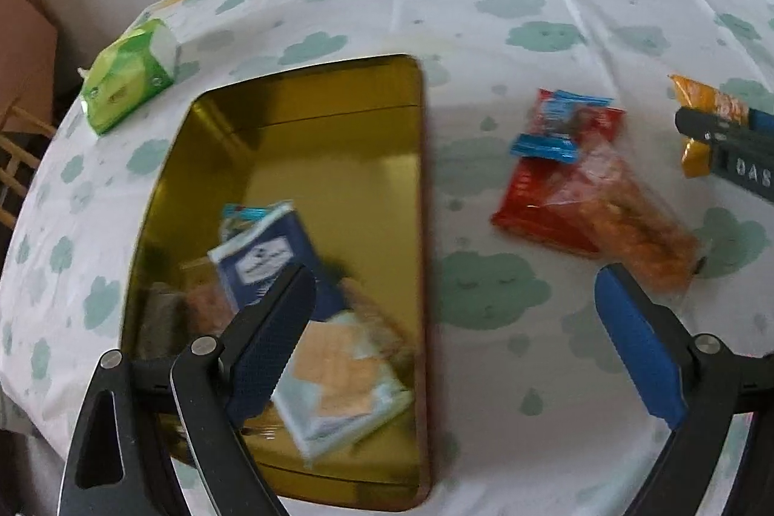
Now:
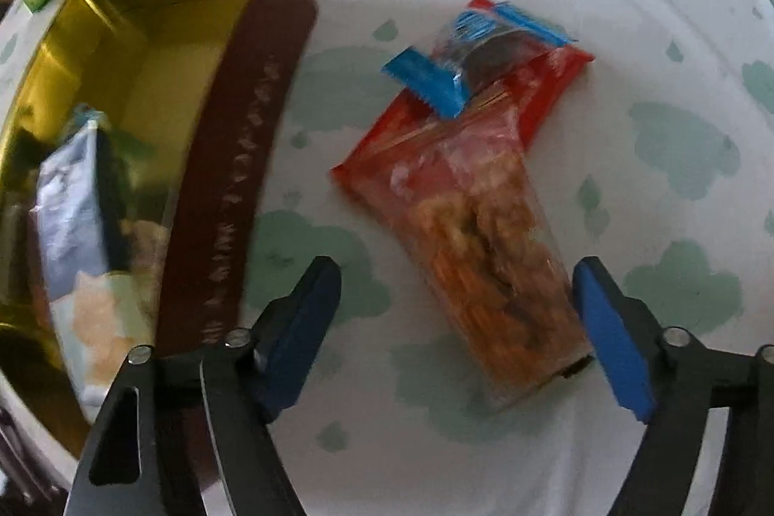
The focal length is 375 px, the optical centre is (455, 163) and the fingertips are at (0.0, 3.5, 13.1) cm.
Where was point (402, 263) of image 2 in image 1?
[554, 261]
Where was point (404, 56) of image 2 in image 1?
[518, 135]
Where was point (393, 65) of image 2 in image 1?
[513, 142]
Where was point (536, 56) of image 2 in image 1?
[592, 118]
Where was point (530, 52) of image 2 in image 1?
[590, 116]
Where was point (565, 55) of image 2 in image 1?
[607, 113]
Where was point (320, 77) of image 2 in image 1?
[456, 161]
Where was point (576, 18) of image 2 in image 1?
[607, 91]
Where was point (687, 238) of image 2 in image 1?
[716, 206]
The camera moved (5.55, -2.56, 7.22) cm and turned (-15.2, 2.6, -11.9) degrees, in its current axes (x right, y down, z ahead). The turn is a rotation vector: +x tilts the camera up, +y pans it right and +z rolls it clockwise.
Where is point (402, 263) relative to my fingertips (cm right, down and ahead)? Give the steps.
Match in image 1: (554, 261)
Lens distortion: small
With the camera's turn undone = (554, 261) rotated by (15.2, -2.6, 11.9) degrees = (521, 175)
Shift in x = 521 - 402 = 119 px
Pixels from centre = 521 - 455 = 66 px
Depth = (focal length · move right - pixels from centre · move ahead) / shift = (375 · 5.55 - 66 · 7.22) / 119 = (2081.25 - 476.52) / 119 = 1604.73 / 119 = 13.5 cm
Right of the camera = (x - centre x) · depth / focal length = (402 - 455) · 13.5 / 375 = -1.9 cm
Down from the camera = (y - centre y) · depth / focal length = (263 - 163) · 13.5 / 375 = 3.6 cm
Offset = (right, down, depth) - fingertips = (-1.9, 3.6, 13.5) - (0.0, 3.5, 13.1) = (-1.9, 0.1, 0.4) cm
Would closing now pinch that exact spot? yes
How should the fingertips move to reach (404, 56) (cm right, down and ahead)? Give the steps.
Match in image 1: (518, 135)
Lens distortion: small
With the camera's turn undone = (518, 135) rotated by (15.2, -2.6, 11.9) degrees = (519, 45)
Shift in x = 519 - 404 = 115 px
Pixels from centre = 519 - 455 = 64 px
Depth = (focal length · move right - pixels from centre · move ahead) / shift = (375 · 5.55 - 64 · 7.22) / 115 = (2081.25 - 462.08) / 115 = 1619.17 / 115 = 14.1 cm
Right of the camera ≈ -2.0 cm
Down from the camera ≈ -4.2 cm
Offset = (right, down, depth) - fingertips = (-2.0, -4.2, 14.1) - (0.0, 3.5, 13.1) = (-2.0, -7.7, 1.0) cm
Would closing now pinch that exact spot? no
